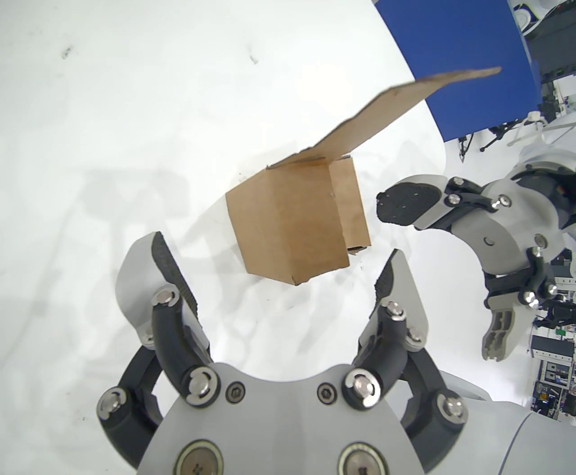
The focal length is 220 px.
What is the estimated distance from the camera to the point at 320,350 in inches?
10.11

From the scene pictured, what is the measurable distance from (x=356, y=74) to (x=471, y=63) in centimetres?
74.8

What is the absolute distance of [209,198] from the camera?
19.1 cm

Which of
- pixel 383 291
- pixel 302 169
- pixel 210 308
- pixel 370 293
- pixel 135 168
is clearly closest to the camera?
pixel 383 291

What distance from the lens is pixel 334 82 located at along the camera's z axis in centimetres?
27.6

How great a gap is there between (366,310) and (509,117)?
102.7 centimetres

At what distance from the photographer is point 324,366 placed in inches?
10.22

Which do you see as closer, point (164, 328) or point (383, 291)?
point (164, 328)

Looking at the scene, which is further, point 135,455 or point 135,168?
point 135,168

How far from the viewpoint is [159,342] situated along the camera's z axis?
0.06 metres

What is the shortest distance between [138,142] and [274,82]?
15.7 centimetres

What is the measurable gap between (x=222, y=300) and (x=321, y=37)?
1.133 ft

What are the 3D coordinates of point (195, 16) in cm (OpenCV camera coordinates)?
(-7.9, -21.0, 18.4)

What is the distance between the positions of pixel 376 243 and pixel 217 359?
0.26m

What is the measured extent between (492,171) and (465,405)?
4056 mm

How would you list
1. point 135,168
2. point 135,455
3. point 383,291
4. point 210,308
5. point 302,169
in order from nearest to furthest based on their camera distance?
1. point 135,455
2. point 383,291
3. point 302,169
4. point 135,168
5. point 210,308

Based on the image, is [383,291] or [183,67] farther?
[183,67]

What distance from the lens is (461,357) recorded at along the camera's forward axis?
2107 millimetres

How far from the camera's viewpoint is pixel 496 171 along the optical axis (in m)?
2.83

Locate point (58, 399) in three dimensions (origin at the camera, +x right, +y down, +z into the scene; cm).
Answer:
(-15.3, 10.8, 13.2)

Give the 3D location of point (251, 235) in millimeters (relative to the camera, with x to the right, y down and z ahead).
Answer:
(-23, -7, 175)

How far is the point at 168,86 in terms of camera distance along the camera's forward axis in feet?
0.57

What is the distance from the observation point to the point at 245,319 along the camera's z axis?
20.7 cm
